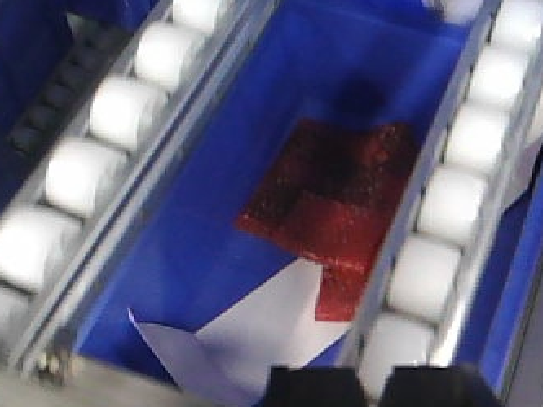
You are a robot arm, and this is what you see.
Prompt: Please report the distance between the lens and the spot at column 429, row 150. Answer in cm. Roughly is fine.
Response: 33 centimetres

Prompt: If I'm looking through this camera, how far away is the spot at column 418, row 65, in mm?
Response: 870 millimetres

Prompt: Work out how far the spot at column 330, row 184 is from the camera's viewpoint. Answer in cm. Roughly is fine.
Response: 89 centimetres

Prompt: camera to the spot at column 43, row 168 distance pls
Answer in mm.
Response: 347 millimetres

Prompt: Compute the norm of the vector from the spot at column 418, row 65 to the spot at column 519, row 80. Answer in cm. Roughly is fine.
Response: 53 centimetres

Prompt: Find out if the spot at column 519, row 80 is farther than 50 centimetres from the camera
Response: nope

